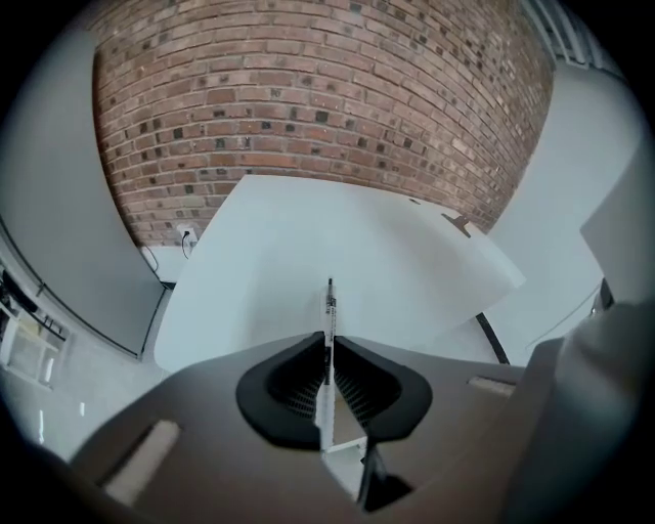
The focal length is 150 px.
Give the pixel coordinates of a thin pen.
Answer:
(330, 308)

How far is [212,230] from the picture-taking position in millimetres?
250

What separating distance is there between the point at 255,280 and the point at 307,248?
4.21 inches

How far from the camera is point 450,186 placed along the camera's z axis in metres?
0.706

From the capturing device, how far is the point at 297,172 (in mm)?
564

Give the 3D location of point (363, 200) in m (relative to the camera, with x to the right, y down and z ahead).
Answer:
(0.126, -0.209, 0.505)

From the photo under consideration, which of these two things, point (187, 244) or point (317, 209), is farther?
point (187, 244)

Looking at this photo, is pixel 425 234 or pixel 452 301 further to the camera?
pixel 425 234

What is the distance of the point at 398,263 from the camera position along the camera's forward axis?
0.965 ft

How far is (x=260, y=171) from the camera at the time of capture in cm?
53.0

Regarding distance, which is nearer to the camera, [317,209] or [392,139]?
[317,209]

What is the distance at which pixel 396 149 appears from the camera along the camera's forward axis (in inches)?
21.55

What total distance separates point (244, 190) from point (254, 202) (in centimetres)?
8.7

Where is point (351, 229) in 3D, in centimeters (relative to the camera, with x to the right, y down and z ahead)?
(5.6, -7.1, 34.6)

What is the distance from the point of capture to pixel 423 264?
1.021ft

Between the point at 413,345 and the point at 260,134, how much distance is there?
714mm

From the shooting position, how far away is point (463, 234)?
0.534m

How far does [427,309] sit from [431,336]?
4.7 cm
